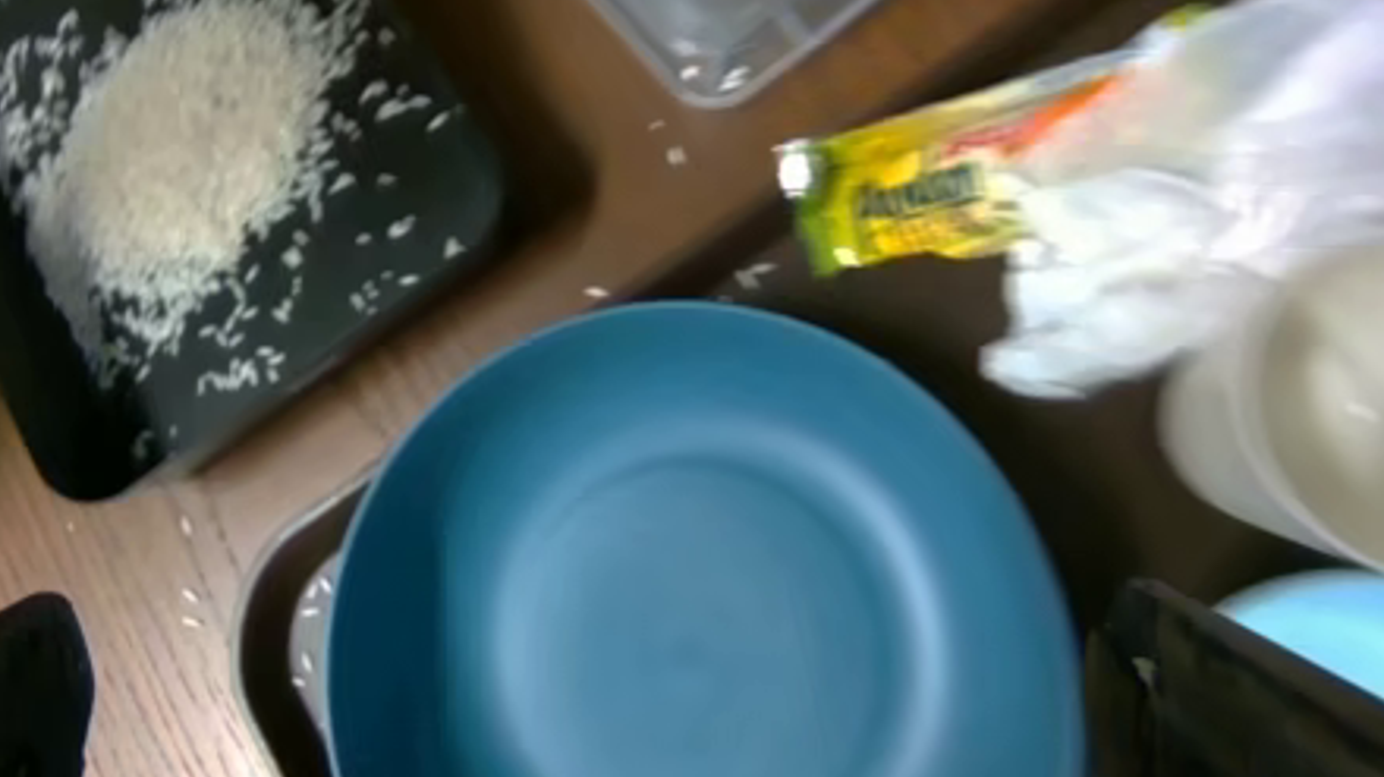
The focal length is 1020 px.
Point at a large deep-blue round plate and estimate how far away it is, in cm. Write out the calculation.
Location: (703, 655)
Endpoints: (341, 588), (1055, 588)
Apparent span = 1055 - 341 = 714 px
Actual span ~ 19.8 cm
Depth = focal length * actual span / apparent span = 1020 * 19.8 / 714 = 28.3 cm
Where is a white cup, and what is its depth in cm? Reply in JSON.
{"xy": [1376, 416], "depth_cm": 22.4}
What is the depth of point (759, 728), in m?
0.30
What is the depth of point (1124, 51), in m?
0.31
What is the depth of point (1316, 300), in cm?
22.7
